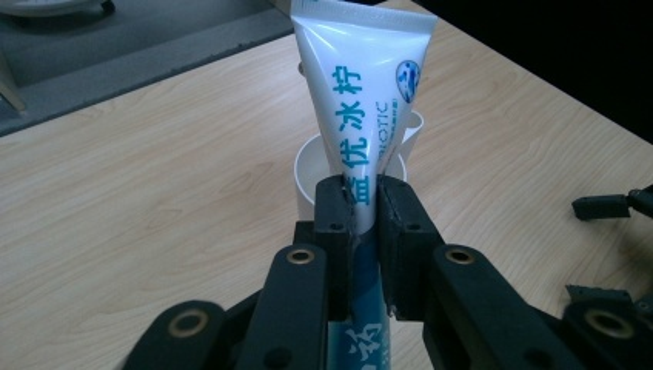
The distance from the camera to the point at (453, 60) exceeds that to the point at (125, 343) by 23.0cm.
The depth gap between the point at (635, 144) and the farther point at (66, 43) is 101.2cm.
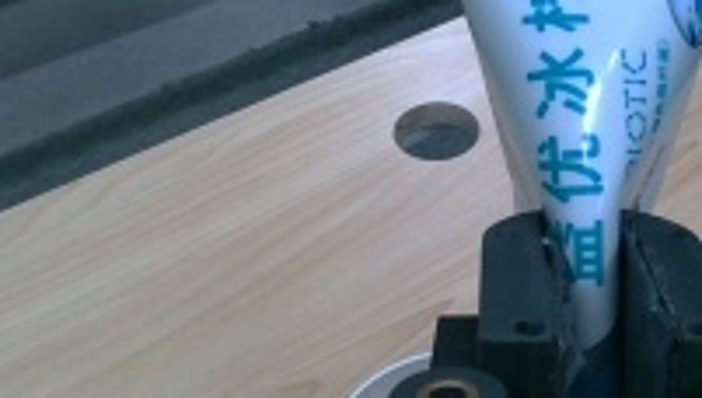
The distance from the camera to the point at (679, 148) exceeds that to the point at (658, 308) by 33.0cm.
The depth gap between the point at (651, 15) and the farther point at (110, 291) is 30.3cm.
